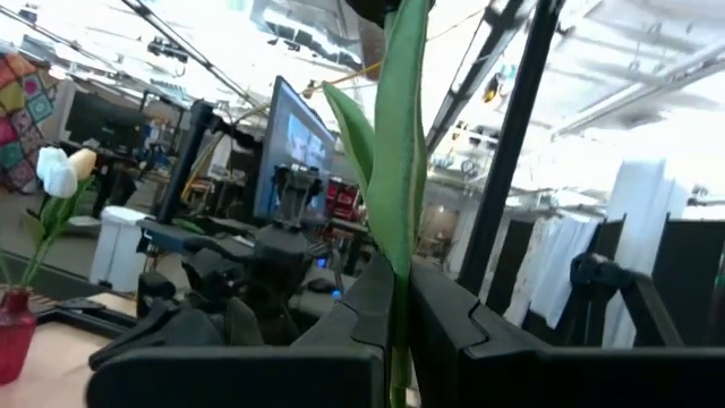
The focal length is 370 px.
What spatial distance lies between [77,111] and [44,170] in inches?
177.51

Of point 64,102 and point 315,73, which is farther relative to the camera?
point 64,102

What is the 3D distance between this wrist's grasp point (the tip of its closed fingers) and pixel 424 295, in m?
0.03

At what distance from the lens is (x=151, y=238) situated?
3.579ft

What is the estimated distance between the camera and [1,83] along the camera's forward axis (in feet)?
14.35

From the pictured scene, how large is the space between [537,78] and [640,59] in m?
3.35

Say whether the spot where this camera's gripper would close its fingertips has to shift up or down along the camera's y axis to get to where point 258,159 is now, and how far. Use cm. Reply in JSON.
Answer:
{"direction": "up", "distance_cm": 19.6}

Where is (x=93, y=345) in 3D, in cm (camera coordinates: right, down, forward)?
(-48.3, 24.4, 64.2)

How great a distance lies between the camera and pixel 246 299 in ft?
1.40

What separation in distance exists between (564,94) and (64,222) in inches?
173.93

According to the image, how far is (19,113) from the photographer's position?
458.4 cm

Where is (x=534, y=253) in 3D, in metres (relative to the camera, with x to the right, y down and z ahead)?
(2.273, 0.618, 4.940)

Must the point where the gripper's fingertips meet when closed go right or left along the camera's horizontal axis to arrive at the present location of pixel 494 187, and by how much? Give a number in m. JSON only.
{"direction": "right", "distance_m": 0.220}

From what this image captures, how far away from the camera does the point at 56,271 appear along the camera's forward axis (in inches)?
114.61

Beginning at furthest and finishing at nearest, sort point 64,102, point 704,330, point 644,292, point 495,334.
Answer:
1. point 64,102
2. point 704,330
3. point 644,292
4. point 495,334

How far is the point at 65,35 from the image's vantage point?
4676mm

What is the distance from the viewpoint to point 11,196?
4490 millimetres

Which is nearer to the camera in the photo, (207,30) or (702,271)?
(702,271)

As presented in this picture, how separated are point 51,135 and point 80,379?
6000 millimetres

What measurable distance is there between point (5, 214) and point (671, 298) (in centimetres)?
596.8

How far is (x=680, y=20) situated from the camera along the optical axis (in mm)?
2650

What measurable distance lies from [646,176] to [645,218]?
0.44 m

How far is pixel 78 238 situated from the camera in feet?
12.66

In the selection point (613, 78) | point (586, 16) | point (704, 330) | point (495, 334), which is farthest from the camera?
point (613, 78)

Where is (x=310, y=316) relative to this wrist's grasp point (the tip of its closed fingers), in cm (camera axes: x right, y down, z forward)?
(-16.1, 28.0, 89.5)

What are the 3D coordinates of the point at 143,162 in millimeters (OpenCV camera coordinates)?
(-2766, -558, 4520)

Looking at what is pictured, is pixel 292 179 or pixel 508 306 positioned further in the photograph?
pixel 508 306
